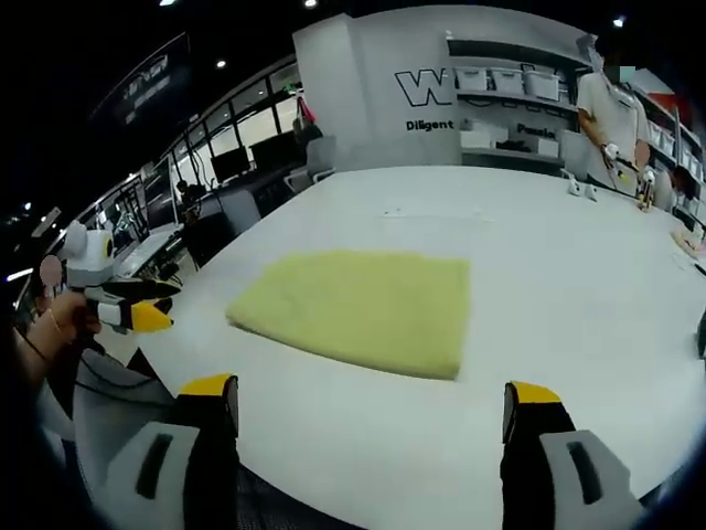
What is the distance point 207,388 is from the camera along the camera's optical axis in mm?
78

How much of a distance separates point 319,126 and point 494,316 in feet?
9.21

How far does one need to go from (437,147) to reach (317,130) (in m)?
1.40

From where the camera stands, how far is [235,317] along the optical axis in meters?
0.35

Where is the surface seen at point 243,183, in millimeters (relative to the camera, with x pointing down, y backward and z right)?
(-961, -2028, -1271)

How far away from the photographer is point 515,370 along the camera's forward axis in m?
0.20

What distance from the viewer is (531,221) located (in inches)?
17.74

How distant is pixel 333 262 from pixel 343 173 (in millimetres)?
874

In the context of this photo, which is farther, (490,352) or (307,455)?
(490,352)

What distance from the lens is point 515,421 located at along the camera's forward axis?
6.2 cm

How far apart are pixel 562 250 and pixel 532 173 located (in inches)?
28.21

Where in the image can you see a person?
(612, 115)

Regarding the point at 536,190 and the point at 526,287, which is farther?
the point at 536,190

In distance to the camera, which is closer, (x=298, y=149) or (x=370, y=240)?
(x=370, y=240)

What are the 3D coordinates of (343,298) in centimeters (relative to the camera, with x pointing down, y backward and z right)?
(3.3, -34.9, -3.4)

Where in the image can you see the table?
(573,276)

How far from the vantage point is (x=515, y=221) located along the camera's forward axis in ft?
1.51

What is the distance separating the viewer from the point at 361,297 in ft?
1.13

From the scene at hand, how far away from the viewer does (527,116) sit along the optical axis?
1.63 metres
